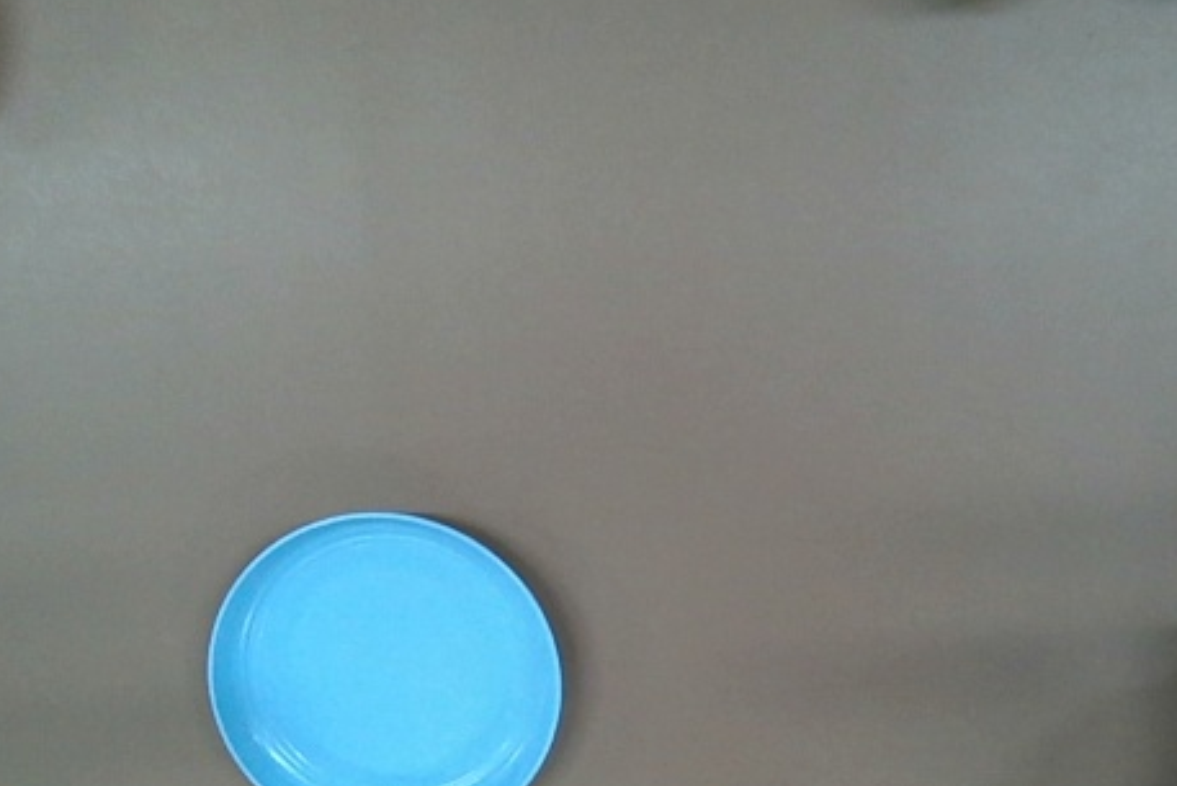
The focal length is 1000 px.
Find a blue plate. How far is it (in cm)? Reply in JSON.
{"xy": [385, 658], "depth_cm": 57.5}
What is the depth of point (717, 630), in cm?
57.3
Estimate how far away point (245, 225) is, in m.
0.523
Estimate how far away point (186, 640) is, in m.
0.576
